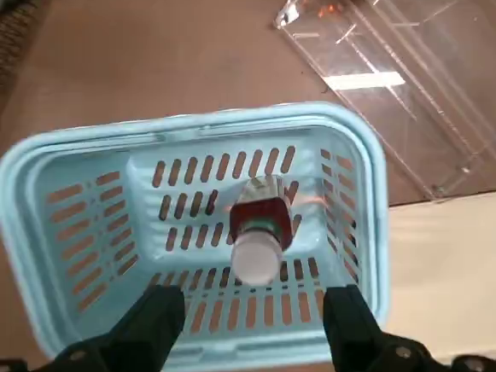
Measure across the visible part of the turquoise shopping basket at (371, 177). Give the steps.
Actual span: about 32.2 cm
Edges: (10, 262), (388, 224)
Apparent span = sqrt((388 - 10)^2 + (262 - 224)^2) = 380 px
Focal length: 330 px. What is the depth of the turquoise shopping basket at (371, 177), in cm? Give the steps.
Depth = focal length * actual span / apparent span = 330 * 32.2 / 380 = 28.0 cm
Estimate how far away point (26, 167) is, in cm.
26.8
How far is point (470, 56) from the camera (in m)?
0.412
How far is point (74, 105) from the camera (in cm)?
42.6
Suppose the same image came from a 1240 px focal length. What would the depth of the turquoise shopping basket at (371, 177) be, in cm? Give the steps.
Depth = focal length * actual span / apparent span = 1240 * 32.2 / 380 = 105.1 cm
